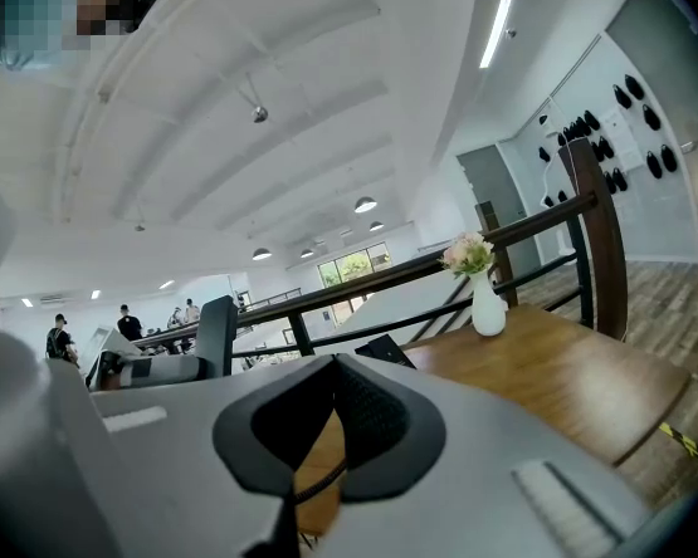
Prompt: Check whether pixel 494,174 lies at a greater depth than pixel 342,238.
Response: no

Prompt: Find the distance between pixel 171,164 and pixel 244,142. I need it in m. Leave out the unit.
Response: 1.49

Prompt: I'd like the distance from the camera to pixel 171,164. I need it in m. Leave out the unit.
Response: 2.33

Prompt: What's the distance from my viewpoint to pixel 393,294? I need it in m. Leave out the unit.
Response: 2.36

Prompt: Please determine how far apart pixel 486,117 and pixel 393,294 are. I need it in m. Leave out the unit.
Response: 3.75

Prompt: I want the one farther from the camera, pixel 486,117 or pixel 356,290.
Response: pixel 486,117

